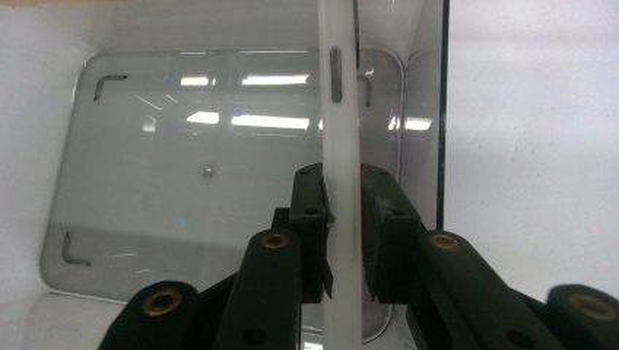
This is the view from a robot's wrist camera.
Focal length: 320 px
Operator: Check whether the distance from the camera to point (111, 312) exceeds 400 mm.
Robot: No
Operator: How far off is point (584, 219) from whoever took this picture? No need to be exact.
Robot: Maybe 154 mm.
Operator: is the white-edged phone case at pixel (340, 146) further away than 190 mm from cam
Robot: No
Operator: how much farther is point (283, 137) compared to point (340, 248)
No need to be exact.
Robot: About 104 mm.
